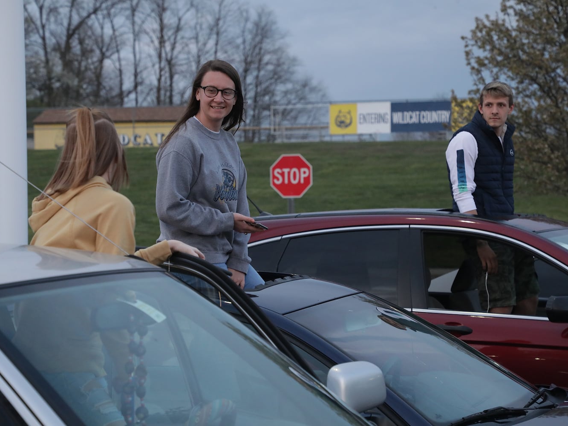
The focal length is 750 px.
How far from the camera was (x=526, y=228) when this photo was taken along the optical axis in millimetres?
4016

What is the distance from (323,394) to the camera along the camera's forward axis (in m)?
2.12

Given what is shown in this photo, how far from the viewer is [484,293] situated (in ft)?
13.7

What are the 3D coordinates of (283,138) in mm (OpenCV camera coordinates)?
(-24, -4263, 42753)

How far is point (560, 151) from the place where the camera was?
12.5m

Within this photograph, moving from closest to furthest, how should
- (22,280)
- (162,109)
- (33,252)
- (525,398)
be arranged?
(22,280) → (33,252) → (525,398) → (162,109)

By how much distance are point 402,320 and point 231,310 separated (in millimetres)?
846

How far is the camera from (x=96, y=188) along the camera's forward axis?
3.11 m

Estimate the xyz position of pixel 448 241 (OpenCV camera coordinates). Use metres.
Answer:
(0.97, 0.17, 4.38)

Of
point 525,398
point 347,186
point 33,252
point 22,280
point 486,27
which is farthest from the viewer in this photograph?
point 347,186

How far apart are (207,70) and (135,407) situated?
234 centimetres

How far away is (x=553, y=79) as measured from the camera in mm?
12440

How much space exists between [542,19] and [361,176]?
644 inches

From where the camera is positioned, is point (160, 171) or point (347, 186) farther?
point (347, 186)

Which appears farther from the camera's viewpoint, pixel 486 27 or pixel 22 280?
pixel 486 27

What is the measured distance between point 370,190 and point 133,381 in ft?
79.2

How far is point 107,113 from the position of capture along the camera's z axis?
11.3ft

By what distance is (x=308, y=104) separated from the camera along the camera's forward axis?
154ft

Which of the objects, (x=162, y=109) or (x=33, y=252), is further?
(x=162, y=109)

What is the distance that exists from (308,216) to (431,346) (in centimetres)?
159

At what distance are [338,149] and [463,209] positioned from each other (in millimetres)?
30651

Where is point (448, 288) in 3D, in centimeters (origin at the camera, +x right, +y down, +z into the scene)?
(102, 47, 461)

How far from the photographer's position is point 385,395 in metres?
2.30
